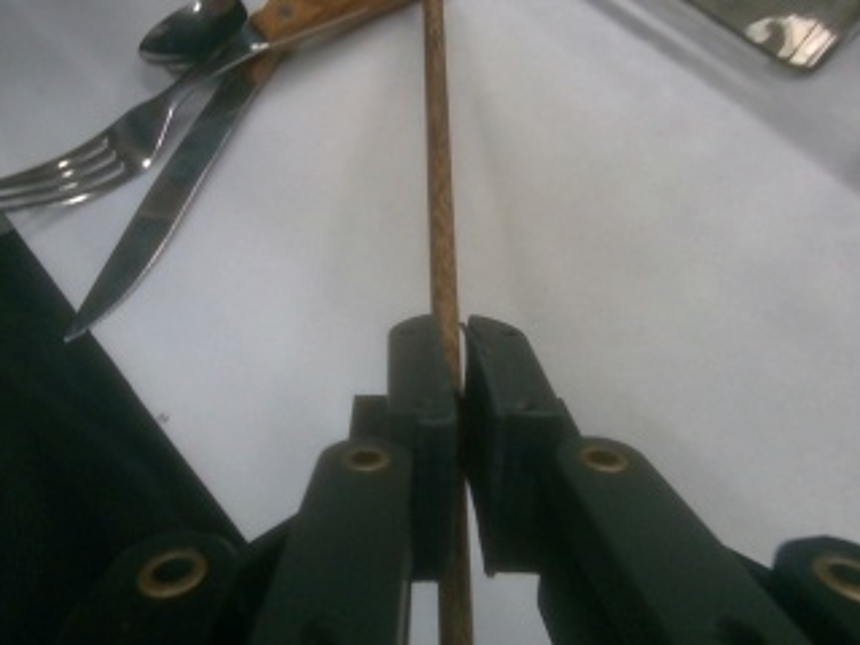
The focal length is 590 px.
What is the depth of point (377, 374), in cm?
17.1
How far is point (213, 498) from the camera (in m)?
0.16
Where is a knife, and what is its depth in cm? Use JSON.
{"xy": [165, 205], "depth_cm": 19.3}
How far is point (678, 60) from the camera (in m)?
0.22
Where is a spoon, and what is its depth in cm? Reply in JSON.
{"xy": [197, 41], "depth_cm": 20.9}
